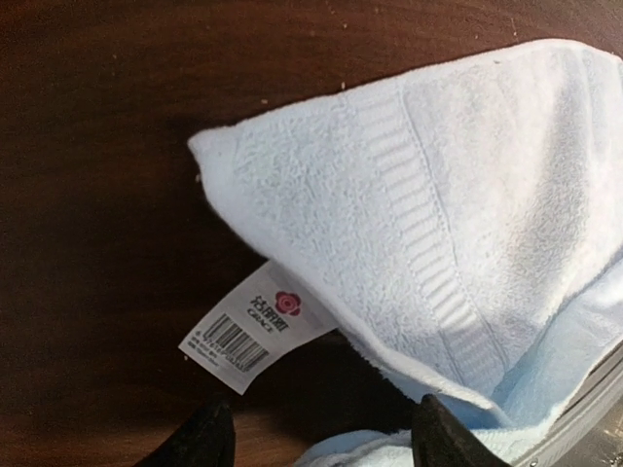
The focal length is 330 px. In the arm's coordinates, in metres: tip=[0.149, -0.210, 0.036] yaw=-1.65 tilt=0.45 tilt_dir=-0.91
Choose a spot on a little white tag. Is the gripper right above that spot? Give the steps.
Little white tag: at (269, 315)
Where the gripper would land: (300, 375)
Error right in the image ~ -0.011 m
Error up in the image ~ 0.026 m
Image right, in the arm's axes = (cos(yaw), sin(yaw)) = (cos(-1.65), sin(-1.65)) = (-0.079, -0.997)
Image up, in the arm's axes = (-sin(yaw), cos(yaw)) = (0.997, -0.079)
Move = error right * image right + error up * image up = -0.011 * (-0.079, -0.997) + 0.026 * (0.997, -0.079) = (0.027, 0.009) m
Target = tip + move = (0.149, -0.210) + (0.027, 0.009) = (0.176, -0.201) m
Distance to move = sqrt(0.027**2 + 0.009**2) = 0.028 m
Lined up (within 0.02 m)? 0.028 >= 0.02, so no
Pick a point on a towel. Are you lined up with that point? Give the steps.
Towel: at (440, 199)
Where the gripper would land: (300, 375)
Error right in the image ~ 0.058 m
Error up in the image ~ 0.066 m
Image right, in the arm's axes = (cos(yaw), sin(yaw)) = (cos(-1.65), sin(-1.65)) = (-0.079, -0.997)
Image up, in the arm's axes = (-sin(yaw), cos(yaw)) = (0.997, -0.079)
Move = error right * image right + error up * image up = 0.058 * (-0.079, -0.997) + 0.066 * (0.997, -0.079) = (0.061, -0.063) m
Target = tip + move = (0.149, -0.210) + (0.061, -0.063) = (0.210, -0.273) m
Distance to move = sqrt(0.061**2 + (-0.063)**2) = 0.088 m
Lined up (within 0.02 m)? 0.088 >= 0.02, so no
